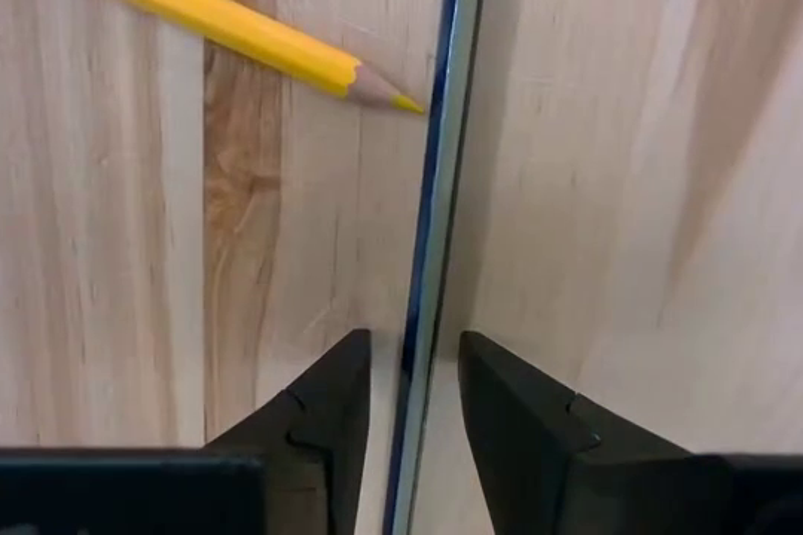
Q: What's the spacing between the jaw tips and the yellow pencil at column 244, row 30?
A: 0.075 m
